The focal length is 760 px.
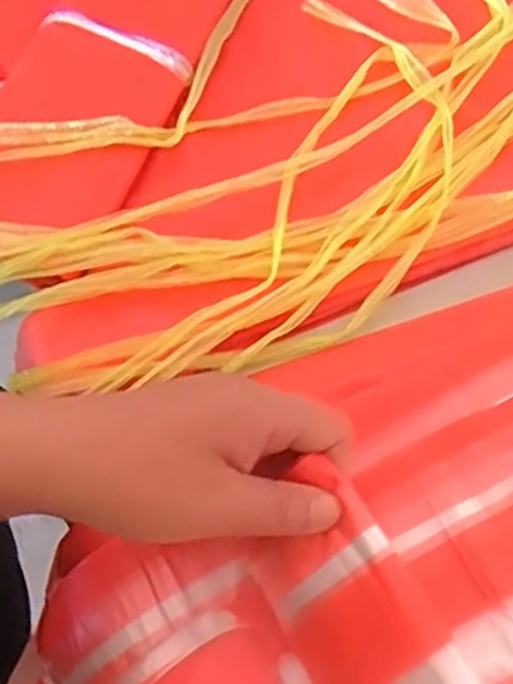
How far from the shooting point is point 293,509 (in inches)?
11.96

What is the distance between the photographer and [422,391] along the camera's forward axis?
41.4cm

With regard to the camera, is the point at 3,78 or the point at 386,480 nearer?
the point at 386,480

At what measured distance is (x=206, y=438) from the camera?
11.26 inches

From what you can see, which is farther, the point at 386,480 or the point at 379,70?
the point at 379,70

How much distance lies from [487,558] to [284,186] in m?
0.265

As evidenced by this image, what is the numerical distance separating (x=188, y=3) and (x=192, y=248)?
313 millimetres

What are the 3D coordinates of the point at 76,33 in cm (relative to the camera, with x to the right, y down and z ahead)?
(-12.6, -21.7, 56.8)

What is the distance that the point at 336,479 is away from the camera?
0.312 meters

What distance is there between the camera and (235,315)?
45.3cm

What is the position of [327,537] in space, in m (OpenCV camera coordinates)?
(0.030, 0.082, 0.312)

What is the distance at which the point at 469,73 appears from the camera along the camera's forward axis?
53.5 cm

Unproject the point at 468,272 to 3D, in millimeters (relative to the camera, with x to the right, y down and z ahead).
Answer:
(139, -45, 493)

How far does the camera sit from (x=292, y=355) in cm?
46.5

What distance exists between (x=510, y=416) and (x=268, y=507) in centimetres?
15.8

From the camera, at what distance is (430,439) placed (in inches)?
15.25

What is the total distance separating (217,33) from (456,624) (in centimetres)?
44.1

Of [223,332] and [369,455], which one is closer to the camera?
[369,455]

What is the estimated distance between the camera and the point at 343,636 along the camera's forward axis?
308mm

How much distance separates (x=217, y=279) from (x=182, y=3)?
329mm

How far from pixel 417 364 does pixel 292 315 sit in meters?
0.081

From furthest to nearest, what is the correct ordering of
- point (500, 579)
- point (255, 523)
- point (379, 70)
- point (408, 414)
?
point (379, 70) → point (408, 414) → point (500, 579) → point (255, 523)

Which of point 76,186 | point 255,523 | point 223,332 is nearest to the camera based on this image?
point 255,523
